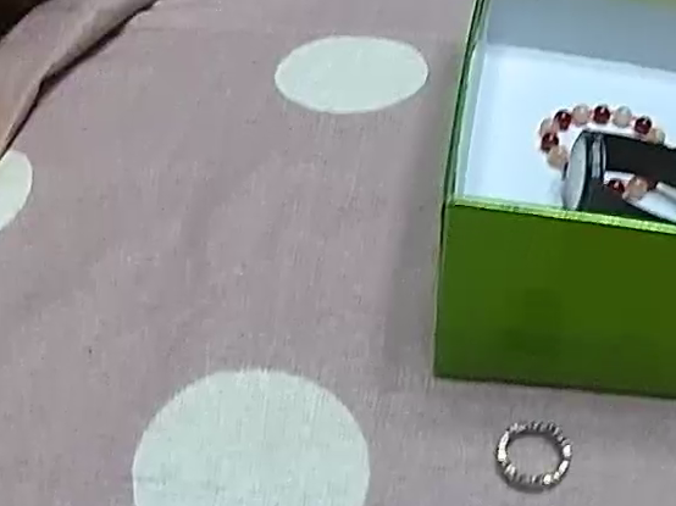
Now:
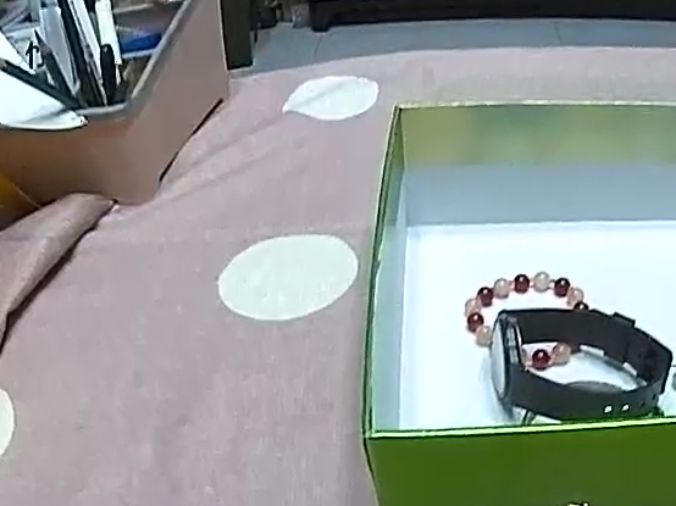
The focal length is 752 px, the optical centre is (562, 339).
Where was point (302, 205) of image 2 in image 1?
[372, 12]
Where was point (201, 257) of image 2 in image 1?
[260, 48]
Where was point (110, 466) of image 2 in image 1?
[131, 239]
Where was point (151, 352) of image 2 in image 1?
[194, 131]
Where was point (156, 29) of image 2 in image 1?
out of view
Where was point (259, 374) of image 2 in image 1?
[309, 164]
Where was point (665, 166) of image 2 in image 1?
out of view
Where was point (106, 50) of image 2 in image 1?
out of view
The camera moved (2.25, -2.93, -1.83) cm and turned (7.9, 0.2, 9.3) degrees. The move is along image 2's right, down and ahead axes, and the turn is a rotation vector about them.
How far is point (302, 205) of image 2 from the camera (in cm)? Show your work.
Match in image 1: (372, 12)
Lens distortion: too large to triangulate
Depth ≈ 40.6 cm
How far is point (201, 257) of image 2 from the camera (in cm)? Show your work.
Match in image 1: (260, 48)
Lens distortion: too large to triangulate
Depth ≈ 36.5 cm
